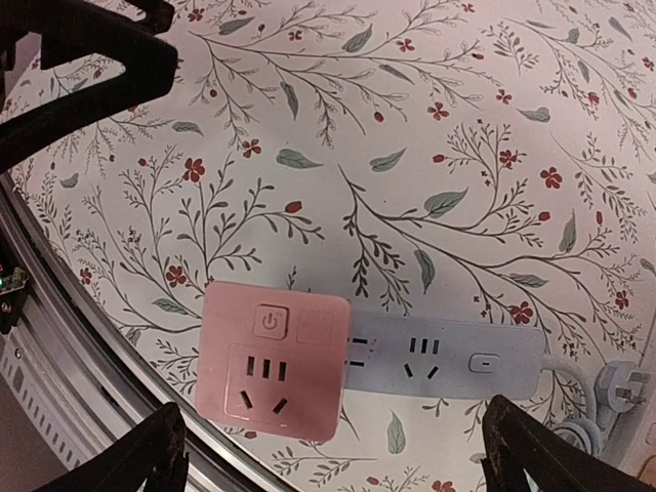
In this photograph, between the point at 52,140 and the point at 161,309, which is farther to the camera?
the point at 161,309

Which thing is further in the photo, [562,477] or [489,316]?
[489,316]

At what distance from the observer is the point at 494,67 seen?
0.22m

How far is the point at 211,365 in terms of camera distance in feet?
0.42

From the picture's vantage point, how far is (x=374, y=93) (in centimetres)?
23.0

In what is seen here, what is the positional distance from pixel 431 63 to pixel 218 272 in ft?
0.70

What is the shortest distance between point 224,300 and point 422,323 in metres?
0.10

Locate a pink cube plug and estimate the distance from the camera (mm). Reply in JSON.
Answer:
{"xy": [272, 359], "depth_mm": 127}

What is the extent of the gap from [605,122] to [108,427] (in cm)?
47.0

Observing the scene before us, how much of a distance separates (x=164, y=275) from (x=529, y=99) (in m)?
0.30

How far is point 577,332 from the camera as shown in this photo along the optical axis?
7.53 inches

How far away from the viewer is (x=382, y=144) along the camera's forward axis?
224 mm

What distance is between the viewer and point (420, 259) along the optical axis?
0.21 meters

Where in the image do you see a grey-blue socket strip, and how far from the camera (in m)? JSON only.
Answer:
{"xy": [440, 359], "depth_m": 0.175}

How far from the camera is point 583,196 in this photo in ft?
0.66

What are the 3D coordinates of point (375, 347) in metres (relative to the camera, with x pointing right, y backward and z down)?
(0.025, -0.180, 0.055)

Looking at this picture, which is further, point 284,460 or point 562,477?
point 284,460

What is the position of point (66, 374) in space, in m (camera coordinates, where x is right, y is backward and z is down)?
(-0.228, -0.229, 0.113)

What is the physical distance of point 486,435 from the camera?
9.1 centimetres
